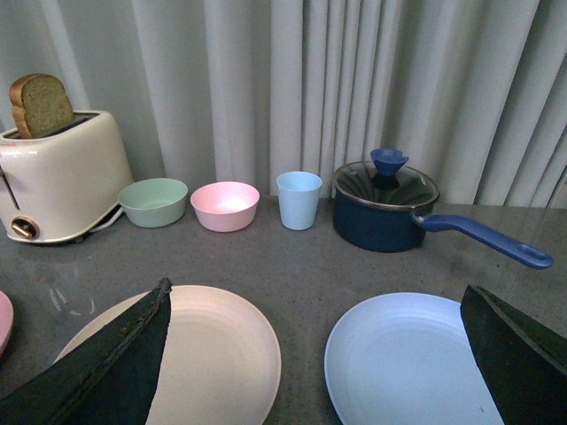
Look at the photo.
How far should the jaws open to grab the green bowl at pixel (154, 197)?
108mm
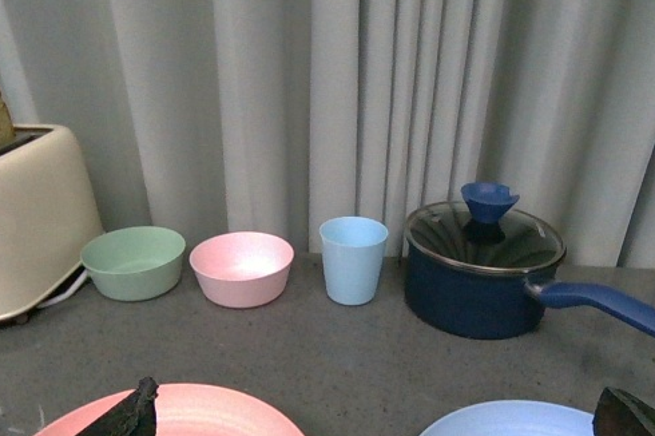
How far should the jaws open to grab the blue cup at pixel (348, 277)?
63mm
